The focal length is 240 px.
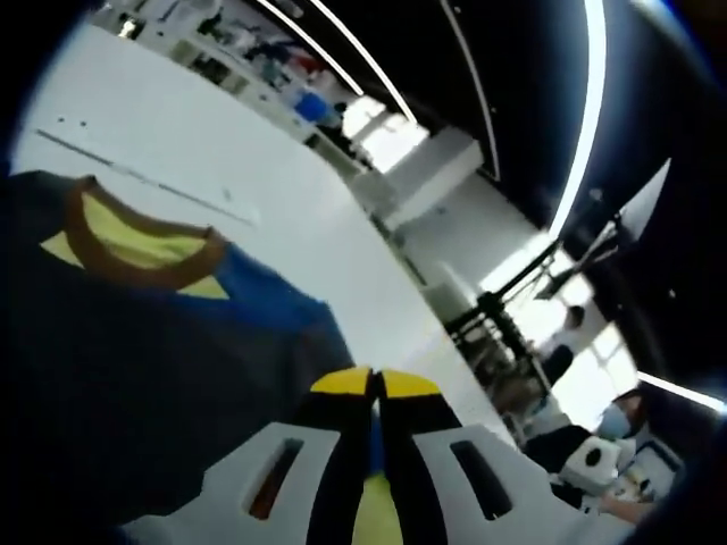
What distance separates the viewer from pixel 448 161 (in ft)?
12.210

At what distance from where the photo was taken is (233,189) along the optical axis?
9.03 inches

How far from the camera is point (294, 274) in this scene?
0.226 m

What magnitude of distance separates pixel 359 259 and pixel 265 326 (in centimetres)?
26.8

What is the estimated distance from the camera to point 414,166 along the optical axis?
13.272ft

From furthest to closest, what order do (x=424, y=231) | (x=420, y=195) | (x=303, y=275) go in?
(x=424, y=231) → (x=420, y=195) → (x=303, y=275)

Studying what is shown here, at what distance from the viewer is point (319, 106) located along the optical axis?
1867mm

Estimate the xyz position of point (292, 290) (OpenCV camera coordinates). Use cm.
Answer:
(-6.9, 2.0, 19.6)

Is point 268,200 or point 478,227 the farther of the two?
point 478,227

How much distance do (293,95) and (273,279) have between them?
254.9 centimetres

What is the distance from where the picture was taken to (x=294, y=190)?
15.14 inches

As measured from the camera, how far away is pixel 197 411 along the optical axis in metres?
0.071

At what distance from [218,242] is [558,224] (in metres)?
4.098

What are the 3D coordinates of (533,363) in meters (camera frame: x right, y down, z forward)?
(0.408, 0.249, 0.482)

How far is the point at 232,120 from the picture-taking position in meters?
0.365

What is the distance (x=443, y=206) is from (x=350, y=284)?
15.578ft

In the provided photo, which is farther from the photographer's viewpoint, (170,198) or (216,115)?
(216,115)
